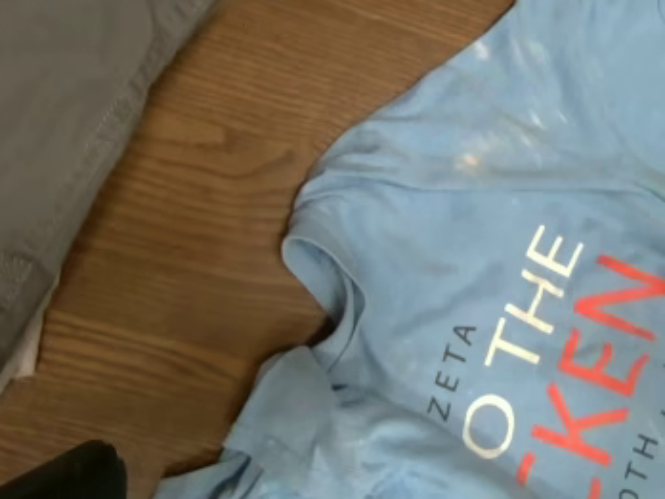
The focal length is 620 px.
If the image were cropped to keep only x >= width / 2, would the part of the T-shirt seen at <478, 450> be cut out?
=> no
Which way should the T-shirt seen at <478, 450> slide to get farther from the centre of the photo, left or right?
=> right
